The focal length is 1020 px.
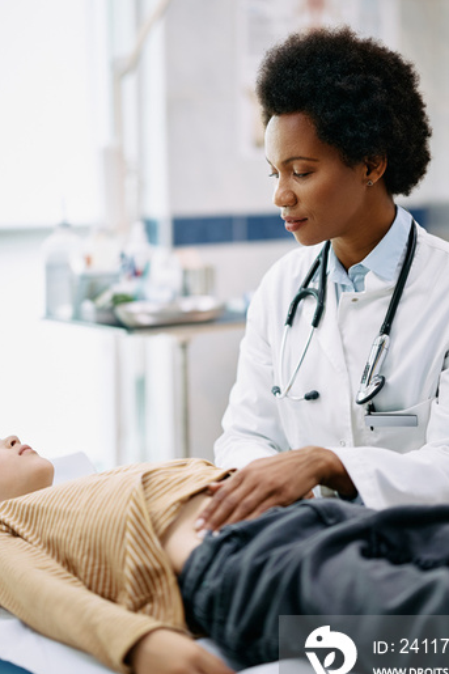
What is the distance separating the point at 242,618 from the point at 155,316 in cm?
159

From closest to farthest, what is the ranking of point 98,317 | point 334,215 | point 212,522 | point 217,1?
point 212,522, point 334,215, point 98,317, point 217,1

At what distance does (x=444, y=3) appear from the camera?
4076 millimetres

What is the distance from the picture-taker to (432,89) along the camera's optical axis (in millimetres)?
4159

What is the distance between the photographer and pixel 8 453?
189 centimetres

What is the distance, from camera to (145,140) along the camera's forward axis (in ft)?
11.9

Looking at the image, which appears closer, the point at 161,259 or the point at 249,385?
the point at 249,385

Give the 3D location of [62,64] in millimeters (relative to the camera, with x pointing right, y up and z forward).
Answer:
(-570, 956, 3564)

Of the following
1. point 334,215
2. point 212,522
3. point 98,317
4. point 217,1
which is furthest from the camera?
point 217,1

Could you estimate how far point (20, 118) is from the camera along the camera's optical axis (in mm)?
3484

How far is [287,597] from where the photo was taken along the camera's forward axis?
136 cm

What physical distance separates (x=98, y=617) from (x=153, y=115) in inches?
97.5

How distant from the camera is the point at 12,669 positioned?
1.44 meters

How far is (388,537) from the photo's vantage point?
1.41 metres

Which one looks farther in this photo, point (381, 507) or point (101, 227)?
point (101, 227)

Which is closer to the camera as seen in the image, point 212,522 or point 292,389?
point 212,522

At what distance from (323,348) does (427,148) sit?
45cm

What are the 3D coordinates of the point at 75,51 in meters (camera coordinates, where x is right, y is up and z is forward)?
(-0.53, 1.01, 3.59)

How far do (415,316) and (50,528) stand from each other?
73 cm

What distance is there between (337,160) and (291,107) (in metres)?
0.13

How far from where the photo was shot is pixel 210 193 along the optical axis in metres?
3.69

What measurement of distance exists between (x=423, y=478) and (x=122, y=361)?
2174mm

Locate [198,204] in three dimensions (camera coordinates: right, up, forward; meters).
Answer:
(-0.09, 0.47, 3.66)
